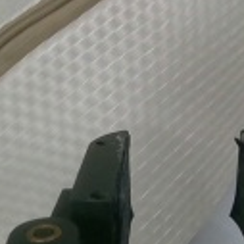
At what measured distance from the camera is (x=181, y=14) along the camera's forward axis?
0.425 ft

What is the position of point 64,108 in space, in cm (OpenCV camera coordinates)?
(-1.7, -0.4, 12.6)

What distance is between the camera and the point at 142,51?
12.7 cm

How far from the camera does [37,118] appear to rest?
125mm

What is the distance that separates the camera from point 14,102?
0.125 metres

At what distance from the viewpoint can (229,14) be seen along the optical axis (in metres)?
0.137

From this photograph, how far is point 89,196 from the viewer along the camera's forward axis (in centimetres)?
7.7

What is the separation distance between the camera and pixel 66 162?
0.128 m

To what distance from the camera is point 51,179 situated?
0.420 ft

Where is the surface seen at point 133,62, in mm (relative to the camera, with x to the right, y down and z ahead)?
(4, -18, 127)

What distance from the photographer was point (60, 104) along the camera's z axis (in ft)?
0.412
